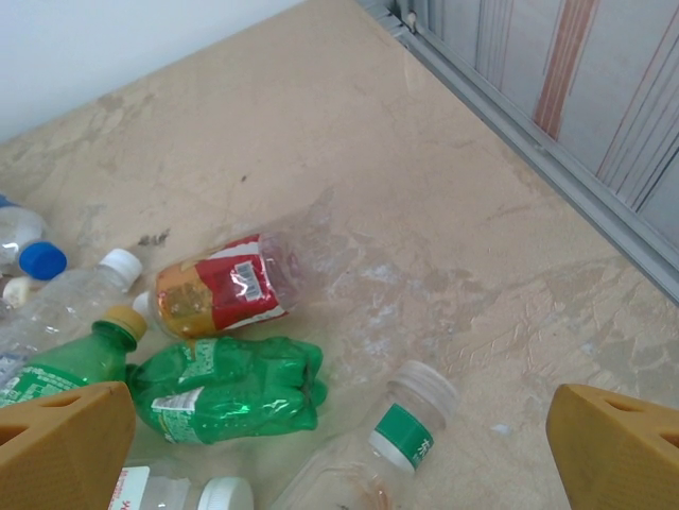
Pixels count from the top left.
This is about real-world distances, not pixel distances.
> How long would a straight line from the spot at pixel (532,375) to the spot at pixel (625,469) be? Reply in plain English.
Roughly 209 mm in a straight line.
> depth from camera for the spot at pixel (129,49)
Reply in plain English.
Roughly 511 mm.
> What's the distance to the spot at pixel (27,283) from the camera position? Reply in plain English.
The camera is 350 mm from the spot at pixel (27,283).
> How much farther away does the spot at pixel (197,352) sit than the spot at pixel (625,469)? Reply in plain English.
213 mm, approximately.
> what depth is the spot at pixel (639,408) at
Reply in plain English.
Looks like 78 mm.
